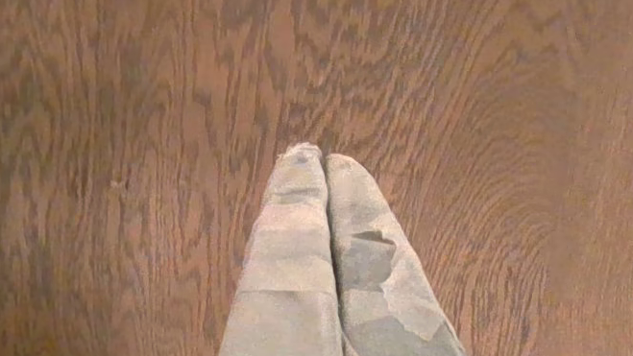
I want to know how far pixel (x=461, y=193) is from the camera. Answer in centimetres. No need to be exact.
57

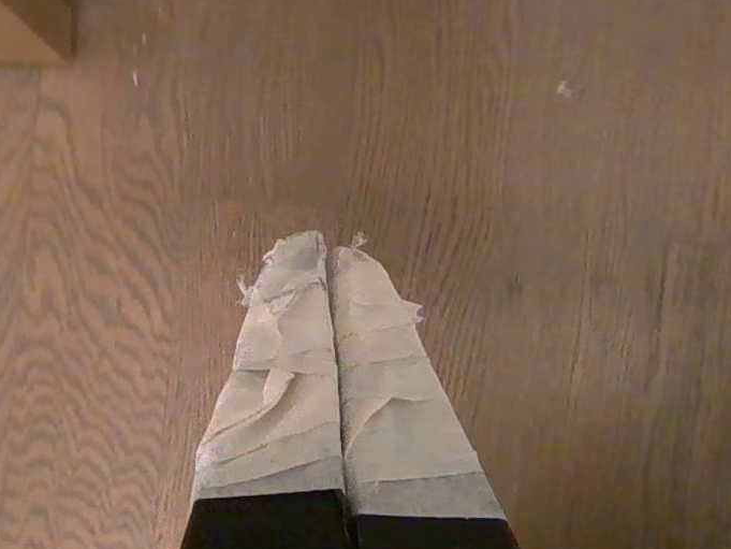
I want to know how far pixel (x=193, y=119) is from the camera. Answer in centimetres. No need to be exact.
56

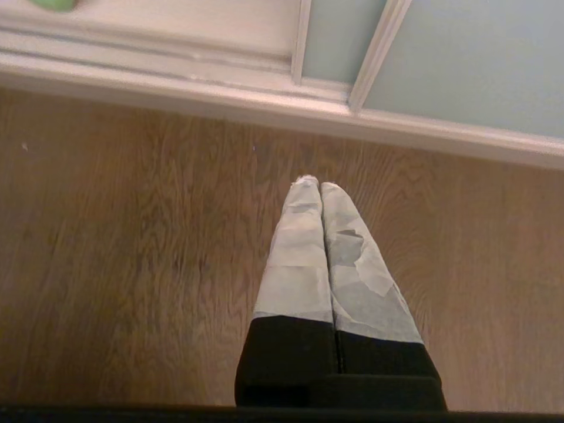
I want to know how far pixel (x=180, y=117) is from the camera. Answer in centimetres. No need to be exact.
69

